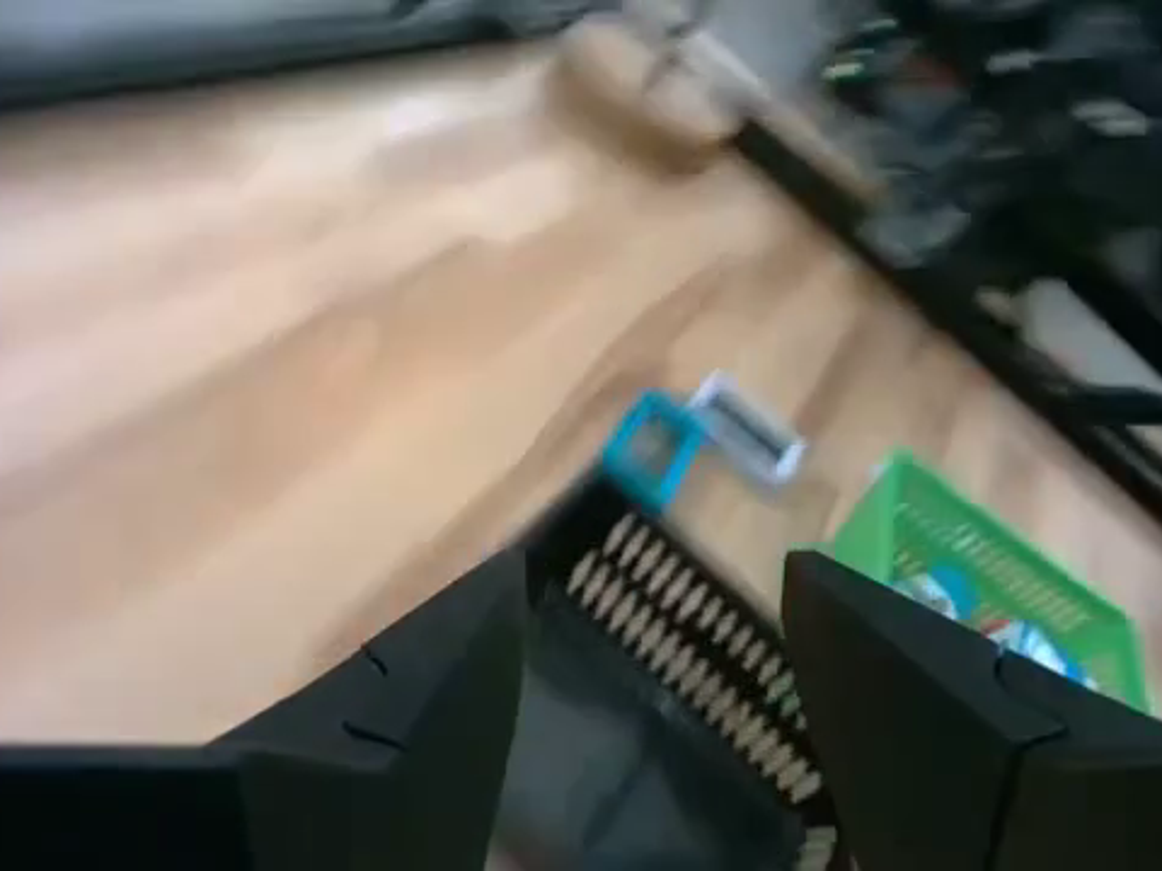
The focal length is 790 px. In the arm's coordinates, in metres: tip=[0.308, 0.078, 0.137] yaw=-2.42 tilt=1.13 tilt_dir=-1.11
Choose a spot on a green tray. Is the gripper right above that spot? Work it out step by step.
Green tray: at (913, 531)
Going straight down, the gripper lands at: (365, 840)
Offset right in the picture ≈ 0.229 m
Offset up in the picture ≈ 0.158 m
Picture right, in the arm's axes = (cos(yaw), sin(yaw)) = (cos(-2.42), sin(-2.42)) = (-0.751, -0.661)
Picture up, in the arm's axes = (-sin(yaw), cos(yaw)) = (0.661, -0.751)
Move = offset right × picture right + offset up × picture up = 0.229 × (-0.751, -0.661) + 0.158 × (0.661, -0.751) = (-0.068, -0.270) m
Target = tip + move = (0.308, 0.078) + (-0.068, -0.270) = (0.240, -0.192) m
Length of the move = √((-0.068)² + (-0.270)²) = 0.278 m
Lined up (within 0.02 m)? 0.278 ≥ 0.02, so no
